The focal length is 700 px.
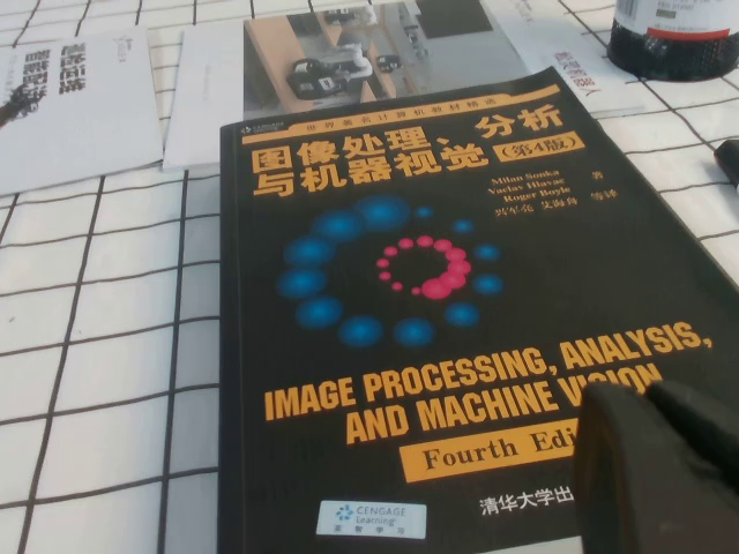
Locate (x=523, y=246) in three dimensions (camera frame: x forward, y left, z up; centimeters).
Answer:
(28.6, -6.6, 1.6)

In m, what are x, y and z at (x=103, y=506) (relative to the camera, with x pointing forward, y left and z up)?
(0.245, 0.090, -0.077)

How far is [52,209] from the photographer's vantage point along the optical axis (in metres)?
0.38

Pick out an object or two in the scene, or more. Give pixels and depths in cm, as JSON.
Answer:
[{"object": "black textbook", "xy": [462, 300], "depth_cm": 26.5}]

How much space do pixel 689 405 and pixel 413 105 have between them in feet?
0.98

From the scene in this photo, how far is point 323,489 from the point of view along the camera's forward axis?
21.0 cm

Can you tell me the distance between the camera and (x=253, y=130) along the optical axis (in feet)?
1.21

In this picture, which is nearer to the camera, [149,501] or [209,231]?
[149,501]

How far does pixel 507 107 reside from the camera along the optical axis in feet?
1.21

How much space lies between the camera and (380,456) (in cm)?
21.7

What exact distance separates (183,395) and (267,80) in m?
0.28

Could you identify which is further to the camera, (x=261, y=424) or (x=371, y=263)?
(x=371, y=263)

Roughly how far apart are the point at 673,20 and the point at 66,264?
374mm

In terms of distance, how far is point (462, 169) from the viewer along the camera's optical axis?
0.33 m

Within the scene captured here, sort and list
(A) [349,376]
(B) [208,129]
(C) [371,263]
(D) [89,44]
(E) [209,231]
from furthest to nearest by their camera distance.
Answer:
(D) [89,44] > (B) [208,129] > (E) [209,231] > (C) [371,263] > (A) [349,376]

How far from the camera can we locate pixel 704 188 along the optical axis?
35.7cm

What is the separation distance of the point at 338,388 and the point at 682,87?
12.92 inches

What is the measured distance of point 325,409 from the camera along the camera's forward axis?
23.2 centimetres
